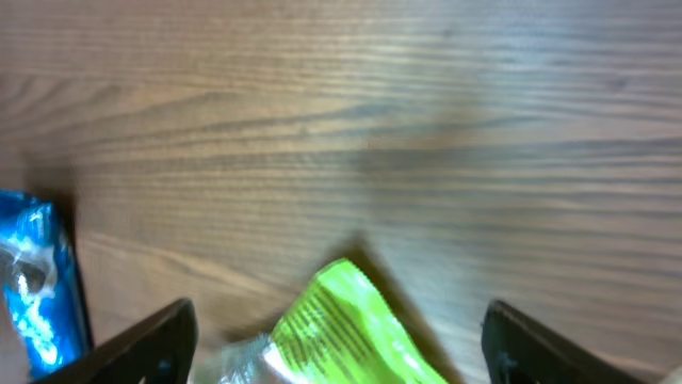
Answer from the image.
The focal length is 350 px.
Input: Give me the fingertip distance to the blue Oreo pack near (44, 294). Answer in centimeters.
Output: Roughly 29.8 cm
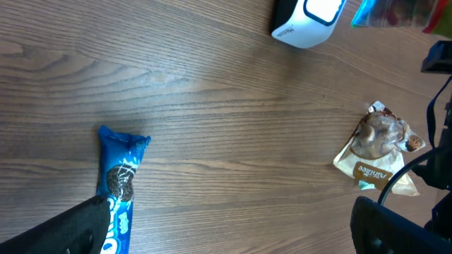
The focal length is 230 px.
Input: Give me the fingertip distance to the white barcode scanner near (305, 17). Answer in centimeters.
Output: Roughly 33.5 cm
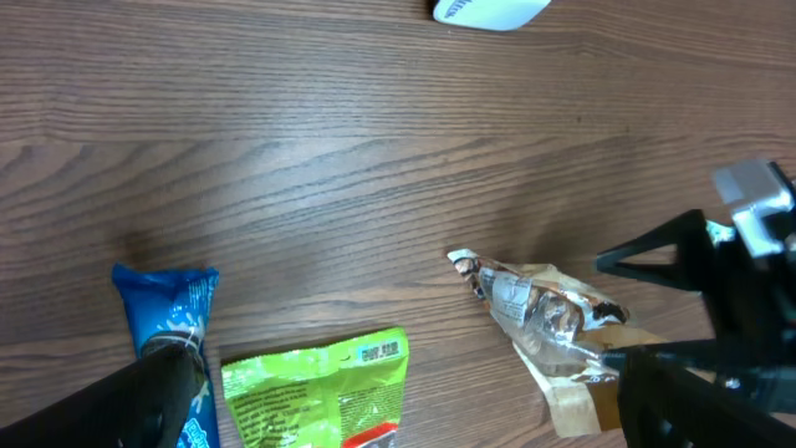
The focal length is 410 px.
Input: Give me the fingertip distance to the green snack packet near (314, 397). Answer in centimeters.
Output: Roughly 23.6 cm
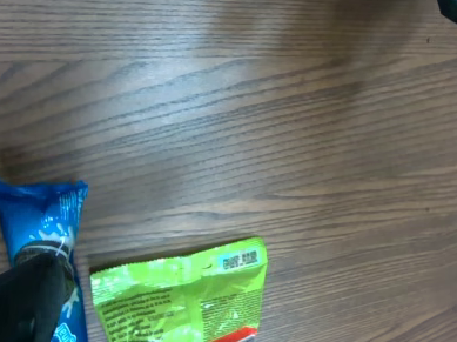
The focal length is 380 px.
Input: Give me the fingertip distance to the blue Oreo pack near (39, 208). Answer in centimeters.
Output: Roughly 21.1 cm
